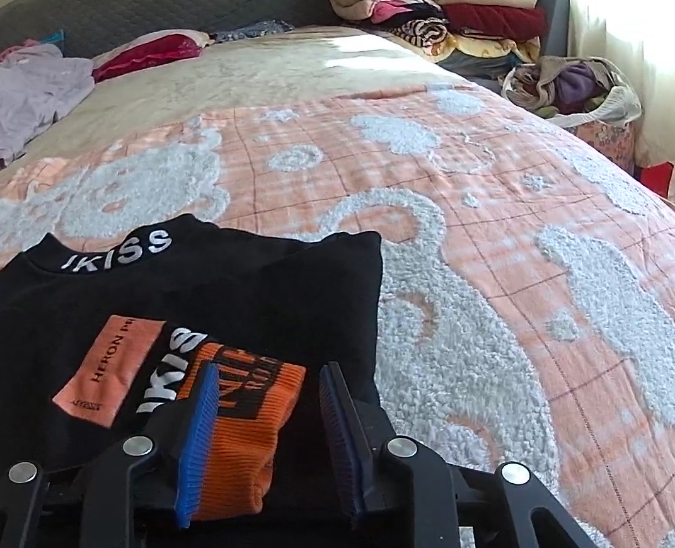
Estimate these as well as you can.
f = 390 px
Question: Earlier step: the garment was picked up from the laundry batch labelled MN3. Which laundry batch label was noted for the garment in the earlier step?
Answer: The garment came from the batch labelled MN3.

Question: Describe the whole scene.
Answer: A gripper with two jaws is over a partly folded black top with white lettering and an orange cuff, lying on a bed. The bed has a peach and white patterned cover, with pillows and cloth further back. A pile of folded fabrics and a basket of clothes sit near a bright curtain on the right.

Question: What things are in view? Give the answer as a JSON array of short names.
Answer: ["black garment with white lettering", "orange ribbed cuff", "patterned bedspread", "bed", "headboard", "red pillow", "pale lilac cloth", "stack of folded fabrics", "basket of clothes", "curtain", "gripper jaws"]

Question: Can you tell how far the orange cuff near [247, 431] is from the camera in inches?
Answer: 6

Question: Measure the orange cuff near [247, 431] to the orange-and-white bedspread near [524, 255], straight line. (Unit: inches)
Answer: 9

Question: Could you estimate how much farther the orange-and-white bedspread near [524, 255] is from the camera than the point at [203, 528] in inches?
Answer: 5

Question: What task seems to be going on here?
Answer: Folding a garment

